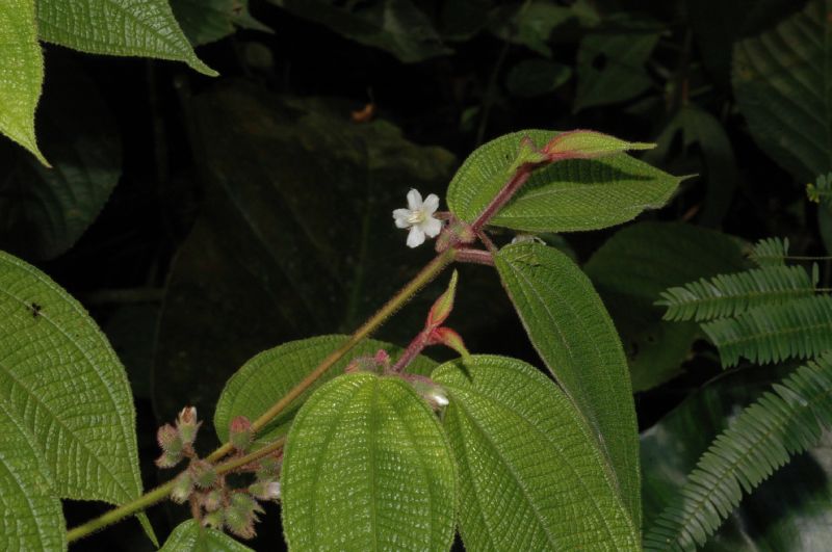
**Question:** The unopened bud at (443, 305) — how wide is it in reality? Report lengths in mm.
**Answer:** About 4 mm.

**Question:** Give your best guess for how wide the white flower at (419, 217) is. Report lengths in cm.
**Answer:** Probably around 1.3 cm.

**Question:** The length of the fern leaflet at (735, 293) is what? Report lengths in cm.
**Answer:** I'd say 5.0 cm.

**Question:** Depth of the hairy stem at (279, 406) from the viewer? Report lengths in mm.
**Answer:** That's 356 mm.

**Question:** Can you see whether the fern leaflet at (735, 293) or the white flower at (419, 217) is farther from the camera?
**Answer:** The fern leaflet sits farther back.

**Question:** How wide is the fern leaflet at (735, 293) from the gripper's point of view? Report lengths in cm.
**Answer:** 1.2 cm, roughly.

